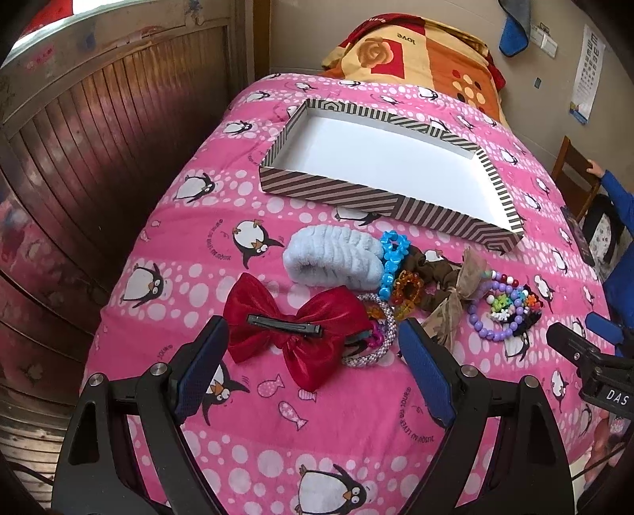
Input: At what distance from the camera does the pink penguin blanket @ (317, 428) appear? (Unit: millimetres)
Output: I'd say 144 mm.
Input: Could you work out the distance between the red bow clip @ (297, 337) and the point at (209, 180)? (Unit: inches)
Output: Somewhere around 8.5 in.
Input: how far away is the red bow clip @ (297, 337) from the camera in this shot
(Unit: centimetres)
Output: It's about 16.3 cm away.
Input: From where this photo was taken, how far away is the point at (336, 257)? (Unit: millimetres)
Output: That's 179 mm.
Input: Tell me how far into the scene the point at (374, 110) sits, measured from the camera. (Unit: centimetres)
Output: Estimated at 35.0 cm.
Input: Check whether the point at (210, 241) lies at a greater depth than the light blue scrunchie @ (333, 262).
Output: Yep.
